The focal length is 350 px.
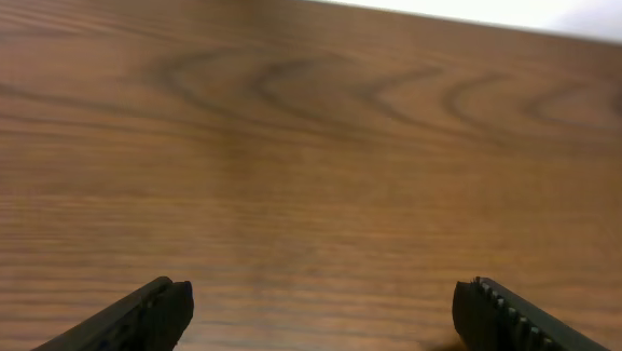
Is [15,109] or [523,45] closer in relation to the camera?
[15,109]

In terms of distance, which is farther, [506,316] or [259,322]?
[259,322]

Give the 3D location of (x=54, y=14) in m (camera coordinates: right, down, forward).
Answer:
(-0.229, -0.144, 0.319)

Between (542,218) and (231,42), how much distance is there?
1.228 ft

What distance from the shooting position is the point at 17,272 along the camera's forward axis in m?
0.27

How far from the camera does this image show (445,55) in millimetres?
389

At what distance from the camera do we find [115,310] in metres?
0.07

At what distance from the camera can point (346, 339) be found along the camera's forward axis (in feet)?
1.00

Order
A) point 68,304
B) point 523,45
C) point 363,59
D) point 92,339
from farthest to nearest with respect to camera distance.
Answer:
point 523,45, point 363,59, point 68,304, point 92,339

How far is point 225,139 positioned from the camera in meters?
0.32

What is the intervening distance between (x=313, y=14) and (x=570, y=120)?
1.075 ft

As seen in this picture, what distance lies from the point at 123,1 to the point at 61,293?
26.1 centimetres

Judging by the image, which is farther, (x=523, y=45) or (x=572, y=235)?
(x=523, y=45)

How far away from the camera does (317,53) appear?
36.0 cm

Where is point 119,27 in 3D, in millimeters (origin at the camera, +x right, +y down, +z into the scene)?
(-177, -137, 328)

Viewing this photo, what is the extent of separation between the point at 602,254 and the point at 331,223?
31.0 cm

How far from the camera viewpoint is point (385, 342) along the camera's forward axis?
1.016 feet

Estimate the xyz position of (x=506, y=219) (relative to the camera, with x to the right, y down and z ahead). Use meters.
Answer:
(0.205, 0.046, 0.359)

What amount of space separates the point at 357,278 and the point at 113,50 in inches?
11.93

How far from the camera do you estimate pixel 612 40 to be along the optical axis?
1.444 ft

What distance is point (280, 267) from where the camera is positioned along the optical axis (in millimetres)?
308

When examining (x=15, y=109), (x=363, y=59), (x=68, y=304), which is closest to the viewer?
(x=68, y=304)

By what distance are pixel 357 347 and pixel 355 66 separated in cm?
27.1
